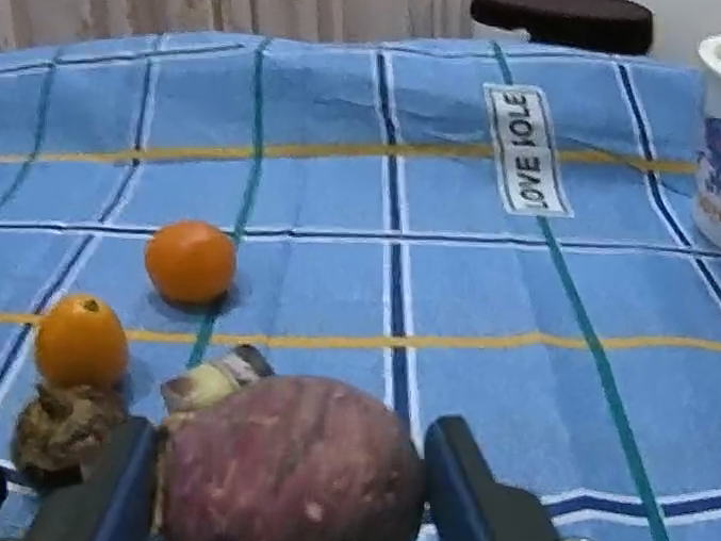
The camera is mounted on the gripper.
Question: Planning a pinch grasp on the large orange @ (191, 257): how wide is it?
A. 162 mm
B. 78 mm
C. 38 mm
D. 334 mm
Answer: C

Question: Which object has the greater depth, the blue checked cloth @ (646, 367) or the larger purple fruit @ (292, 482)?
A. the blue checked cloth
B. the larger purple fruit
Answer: A

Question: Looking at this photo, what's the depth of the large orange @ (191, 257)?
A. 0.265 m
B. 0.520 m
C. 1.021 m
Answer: A

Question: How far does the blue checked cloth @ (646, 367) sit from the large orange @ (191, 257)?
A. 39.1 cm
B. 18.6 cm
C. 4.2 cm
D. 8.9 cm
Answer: B

